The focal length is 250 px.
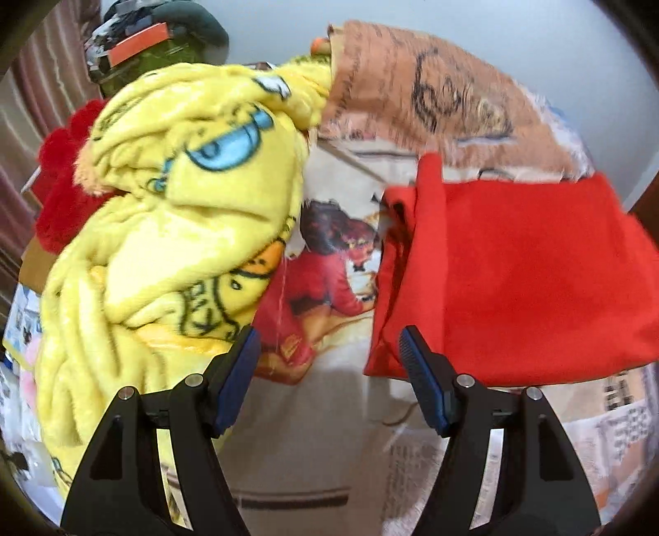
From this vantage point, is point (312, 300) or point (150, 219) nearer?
point (150, 219)

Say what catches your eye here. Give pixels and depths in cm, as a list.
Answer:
- yellow blanket (173, 231): 13.5 cm

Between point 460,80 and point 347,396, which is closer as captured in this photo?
point 347,396

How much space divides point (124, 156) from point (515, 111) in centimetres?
58.5

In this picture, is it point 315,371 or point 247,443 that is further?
point 315,371

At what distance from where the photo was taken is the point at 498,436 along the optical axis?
0.099 metres

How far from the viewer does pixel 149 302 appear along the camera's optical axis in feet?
0.378

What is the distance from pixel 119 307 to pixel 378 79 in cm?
33.7

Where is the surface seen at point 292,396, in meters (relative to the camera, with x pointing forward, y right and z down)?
(0.146, -0.023, 0.084)

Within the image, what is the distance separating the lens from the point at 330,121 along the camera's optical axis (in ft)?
0.874

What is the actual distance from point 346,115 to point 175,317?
27.8 centimetres

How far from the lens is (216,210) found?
0.475ft

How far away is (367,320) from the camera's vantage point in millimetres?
178

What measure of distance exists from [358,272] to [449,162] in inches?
8.66

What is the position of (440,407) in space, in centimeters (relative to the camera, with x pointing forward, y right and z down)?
(6.6, 3.6, 4.5)

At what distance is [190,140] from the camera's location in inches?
5.63

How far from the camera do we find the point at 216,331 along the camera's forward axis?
4.95 inches

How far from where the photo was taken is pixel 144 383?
0.305ft
